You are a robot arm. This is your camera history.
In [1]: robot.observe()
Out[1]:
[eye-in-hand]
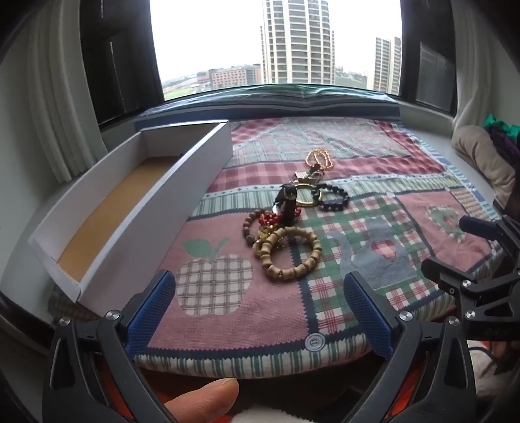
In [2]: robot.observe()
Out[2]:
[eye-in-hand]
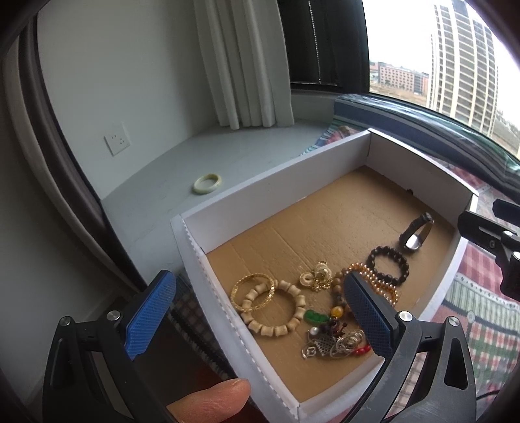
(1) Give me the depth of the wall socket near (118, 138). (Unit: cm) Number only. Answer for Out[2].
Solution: 58.3
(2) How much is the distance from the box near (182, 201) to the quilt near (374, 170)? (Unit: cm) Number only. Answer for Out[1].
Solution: 45.1
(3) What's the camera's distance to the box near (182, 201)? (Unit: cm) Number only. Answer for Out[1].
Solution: 32.9
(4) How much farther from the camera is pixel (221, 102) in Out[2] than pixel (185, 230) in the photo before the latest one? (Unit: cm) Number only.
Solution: 40.4
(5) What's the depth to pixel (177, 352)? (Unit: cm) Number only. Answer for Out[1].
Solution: 18.5
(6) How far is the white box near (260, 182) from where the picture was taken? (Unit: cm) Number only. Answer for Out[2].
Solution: 32.2
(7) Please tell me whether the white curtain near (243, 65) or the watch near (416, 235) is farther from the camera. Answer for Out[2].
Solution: white curtain
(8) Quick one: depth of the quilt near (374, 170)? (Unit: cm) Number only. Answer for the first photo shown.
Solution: 44.2
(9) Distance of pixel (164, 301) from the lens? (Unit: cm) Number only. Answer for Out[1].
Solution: 9.0
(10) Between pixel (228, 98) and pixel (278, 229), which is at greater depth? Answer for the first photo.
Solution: pixel (228, 98)
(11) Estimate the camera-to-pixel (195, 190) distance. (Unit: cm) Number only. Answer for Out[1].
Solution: 36.9
